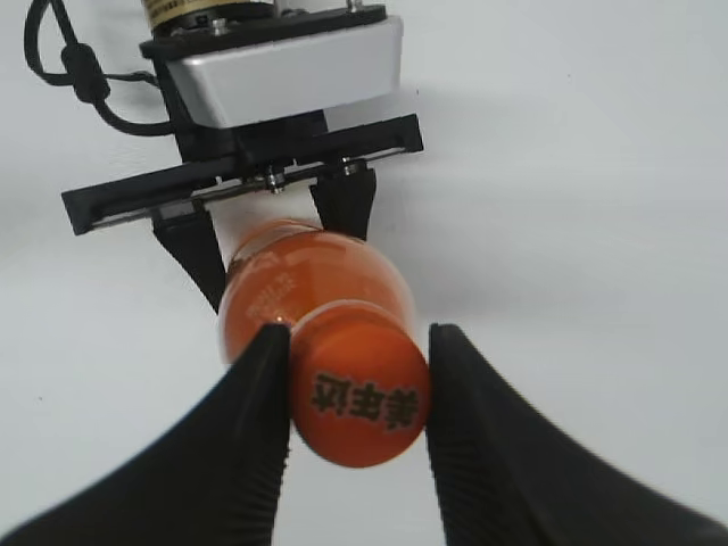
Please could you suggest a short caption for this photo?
Two robot grippers with an orange-capped bottle
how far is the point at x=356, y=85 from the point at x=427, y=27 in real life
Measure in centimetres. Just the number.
18.5
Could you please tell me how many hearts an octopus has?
Three
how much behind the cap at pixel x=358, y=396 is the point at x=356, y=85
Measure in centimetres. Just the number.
7.3
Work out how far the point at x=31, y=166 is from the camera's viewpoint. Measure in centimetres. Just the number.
30.5
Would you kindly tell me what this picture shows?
Two blurry dark fingers in the foreground are at the orange cap of a bottle, while another black and silver robotic gripper is at the bottle's far end, against a pale surface.
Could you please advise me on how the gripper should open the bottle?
Grip the cap firmly and twist counterclockwise.
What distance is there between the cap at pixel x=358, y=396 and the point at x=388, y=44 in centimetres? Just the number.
11.9
